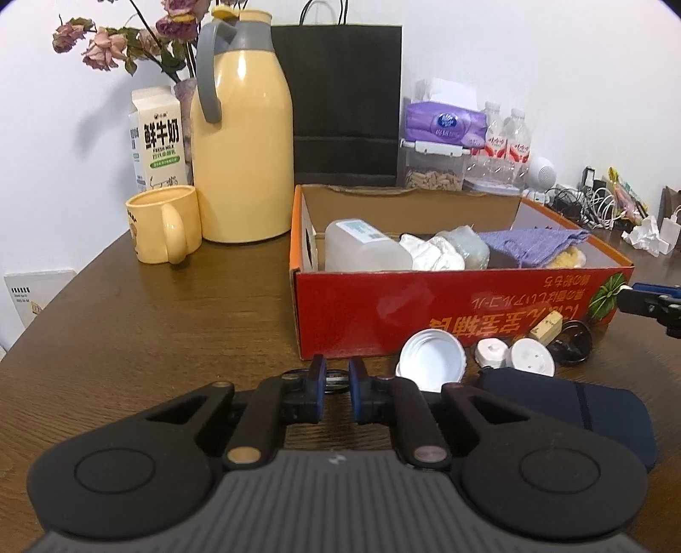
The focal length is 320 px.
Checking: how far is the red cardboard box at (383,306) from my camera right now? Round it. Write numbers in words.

Twenty centimetres.

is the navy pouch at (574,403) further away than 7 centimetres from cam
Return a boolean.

True

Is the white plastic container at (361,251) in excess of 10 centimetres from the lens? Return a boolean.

True

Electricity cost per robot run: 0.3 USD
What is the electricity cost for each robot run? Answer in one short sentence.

Each robot run costs 0.3 USD in electricity.

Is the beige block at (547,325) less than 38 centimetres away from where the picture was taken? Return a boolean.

True

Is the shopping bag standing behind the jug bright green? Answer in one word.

No

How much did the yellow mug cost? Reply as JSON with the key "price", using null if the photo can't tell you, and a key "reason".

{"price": null, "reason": "The photo does not show what the mug cost."}

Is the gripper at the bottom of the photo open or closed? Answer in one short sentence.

The gripper is open.

